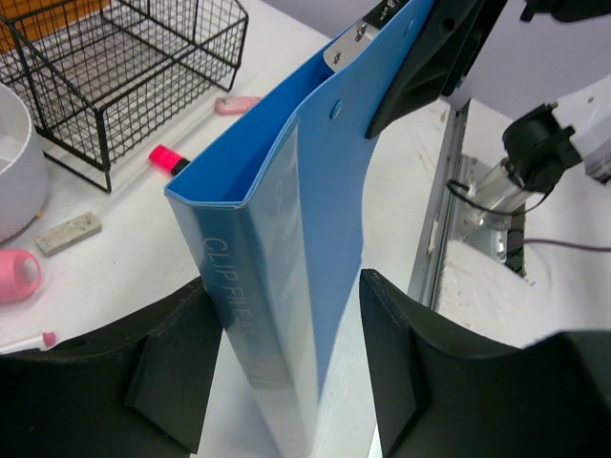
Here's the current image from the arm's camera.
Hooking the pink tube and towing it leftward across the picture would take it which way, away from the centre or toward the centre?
Away from the centre.
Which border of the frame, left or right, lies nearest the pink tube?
Left.
